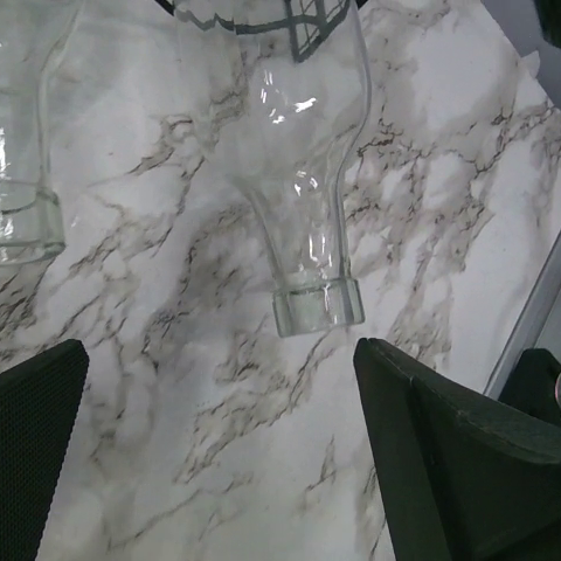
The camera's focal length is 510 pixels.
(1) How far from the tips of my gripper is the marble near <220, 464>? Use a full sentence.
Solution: Measured at the fingertips, my distance to the marble near <220, 464> is 75mm.
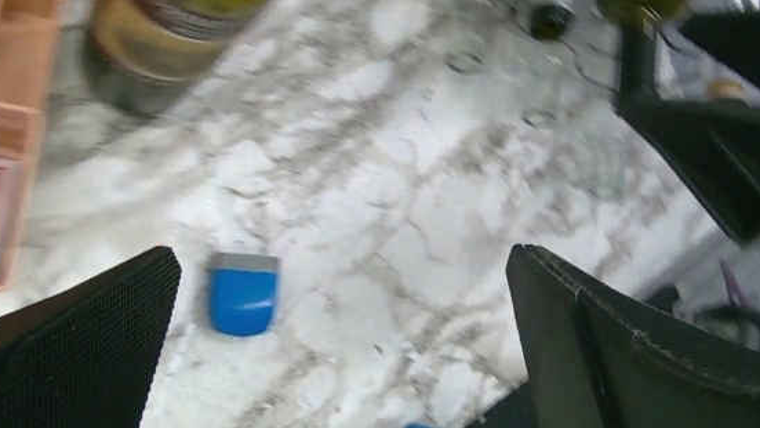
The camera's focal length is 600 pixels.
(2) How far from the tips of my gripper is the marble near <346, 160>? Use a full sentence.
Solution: Measured at the fingertips, my distance to the marble near <346, 160> is 318mm.
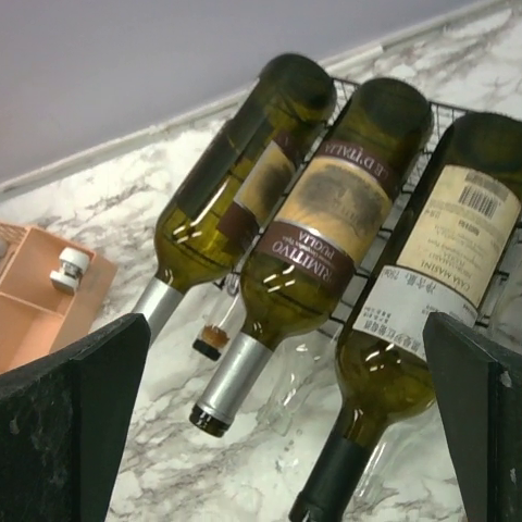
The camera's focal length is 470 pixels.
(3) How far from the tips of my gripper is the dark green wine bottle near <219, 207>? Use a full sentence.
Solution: Measured at the fingertips, my distance to the dark green wine bottle near <219, 207> is 229mm.
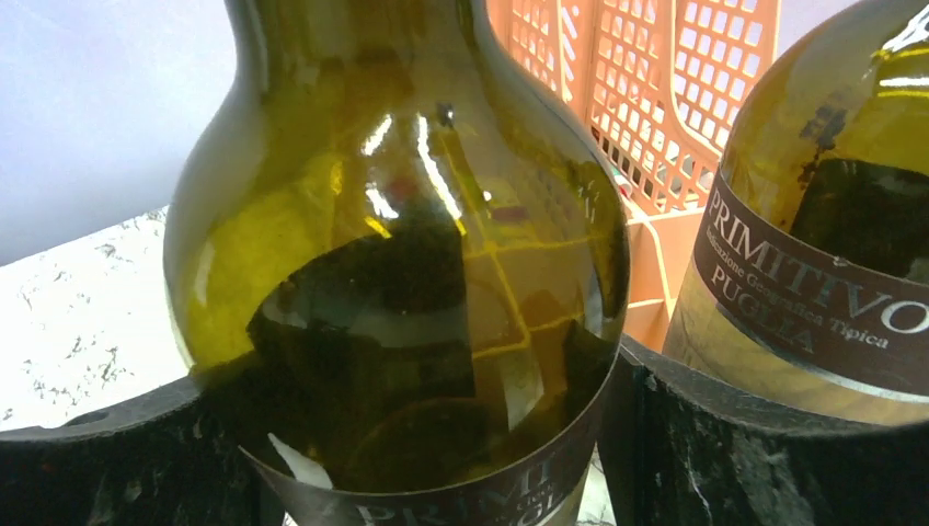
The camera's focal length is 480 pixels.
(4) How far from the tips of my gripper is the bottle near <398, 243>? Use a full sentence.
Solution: Measured at the fingertips, my distance to the bottle near <398, 243> is 87mm.
